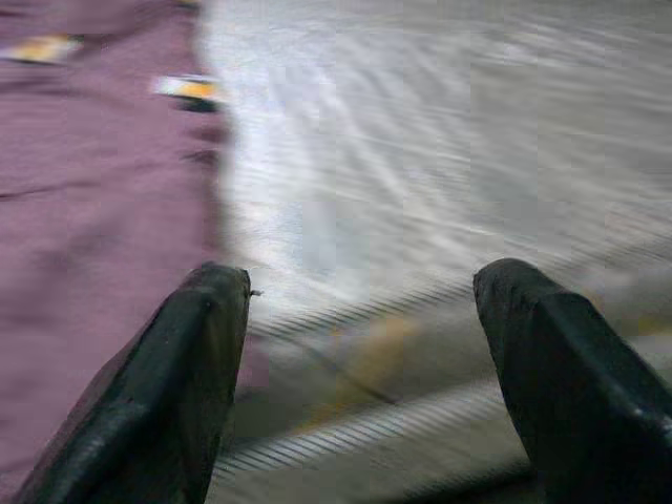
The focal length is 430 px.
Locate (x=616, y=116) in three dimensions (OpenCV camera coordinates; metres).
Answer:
(0.292, -0.138, 0.446)

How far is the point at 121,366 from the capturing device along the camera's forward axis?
0.200ft

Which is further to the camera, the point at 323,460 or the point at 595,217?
the point at 595,217

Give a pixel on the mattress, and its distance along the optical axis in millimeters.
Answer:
(420, 158), 385 millimeters

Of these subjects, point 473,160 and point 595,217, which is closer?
point 595,217

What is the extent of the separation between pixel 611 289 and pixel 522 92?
317 mm

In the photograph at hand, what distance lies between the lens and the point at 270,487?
0.849 feet

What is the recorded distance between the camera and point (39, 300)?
23.4 centimetres

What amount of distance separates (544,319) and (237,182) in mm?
316

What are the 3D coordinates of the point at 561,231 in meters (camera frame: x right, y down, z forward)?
(0.156, -0.012, 0.298)

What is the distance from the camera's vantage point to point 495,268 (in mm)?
98

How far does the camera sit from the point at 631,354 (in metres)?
0.06

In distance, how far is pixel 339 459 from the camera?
260mm

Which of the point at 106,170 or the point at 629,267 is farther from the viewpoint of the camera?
the point at 106,170

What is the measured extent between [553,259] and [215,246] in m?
0.22

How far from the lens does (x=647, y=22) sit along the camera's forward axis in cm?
78.0

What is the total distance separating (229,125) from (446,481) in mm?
364

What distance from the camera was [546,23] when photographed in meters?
0.79
